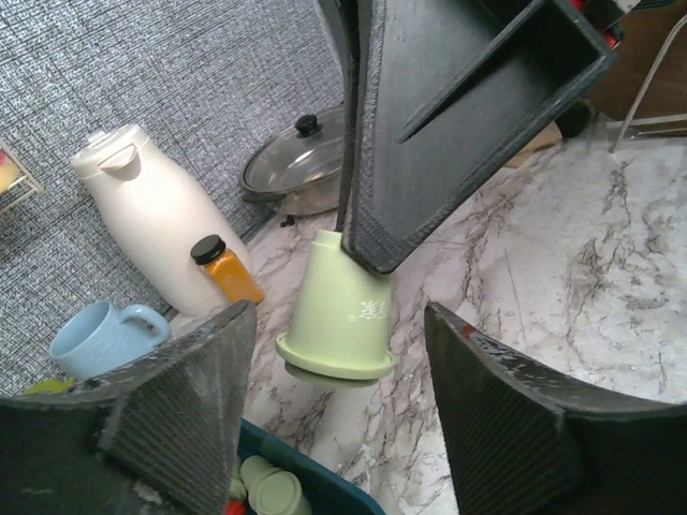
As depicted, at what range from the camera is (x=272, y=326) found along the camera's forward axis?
0.520m

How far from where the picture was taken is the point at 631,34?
1.460ft

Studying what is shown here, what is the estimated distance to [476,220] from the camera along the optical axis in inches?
20.54

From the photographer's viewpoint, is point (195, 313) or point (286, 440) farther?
point (195, 313)

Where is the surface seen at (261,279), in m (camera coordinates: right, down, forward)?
(-0.117, 0.029, 0.604)

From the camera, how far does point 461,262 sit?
478mm

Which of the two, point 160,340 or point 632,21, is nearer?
point 632,21

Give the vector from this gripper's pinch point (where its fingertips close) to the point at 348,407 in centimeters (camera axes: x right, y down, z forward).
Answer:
(1.1, 12.1, 24.3)

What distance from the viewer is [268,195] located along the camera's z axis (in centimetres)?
61.4

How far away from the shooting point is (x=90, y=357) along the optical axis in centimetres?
48.7

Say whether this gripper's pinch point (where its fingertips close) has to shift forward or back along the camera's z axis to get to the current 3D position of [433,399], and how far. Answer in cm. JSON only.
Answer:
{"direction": "forward", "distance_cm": 21.7}

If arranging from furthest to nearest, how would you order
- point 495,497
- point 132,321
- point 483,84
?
point 132,321, point 483,84, point 495,497

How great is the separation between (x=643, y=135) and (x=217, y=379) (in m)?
0.608

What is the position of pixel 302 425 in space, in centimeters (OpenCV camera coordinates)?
(-3.9, 15.8, 39.8)

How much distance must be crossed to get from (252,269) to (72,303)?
0.253 m

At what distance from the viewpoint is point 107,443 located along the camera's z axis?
60 mm

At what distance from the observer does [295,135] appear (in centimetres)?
78.3

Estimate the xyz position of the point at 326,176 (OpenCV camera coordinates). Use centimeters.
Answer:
(-2.3, -11.6, 59.3)

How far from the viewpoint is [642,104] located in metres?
0.483

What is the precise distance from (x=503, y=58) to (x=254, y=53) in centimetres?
73.3

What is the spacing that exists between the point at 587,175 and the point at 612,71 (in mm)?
119

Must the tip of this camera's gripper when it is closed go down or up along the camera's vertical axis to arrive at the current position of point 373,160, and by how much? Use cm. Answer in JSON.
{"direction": "up", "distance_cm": 4.4}

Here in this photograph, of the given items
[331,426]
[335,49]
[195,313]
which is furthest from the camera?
[335,49]

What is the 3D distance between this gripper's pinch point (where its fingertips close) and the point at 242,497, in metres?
0.274

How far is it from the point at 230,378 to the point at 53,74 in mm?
590

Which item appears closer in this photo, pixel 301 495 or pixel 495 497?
pixel 495 497

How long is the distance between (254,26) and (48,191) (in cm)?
44.0
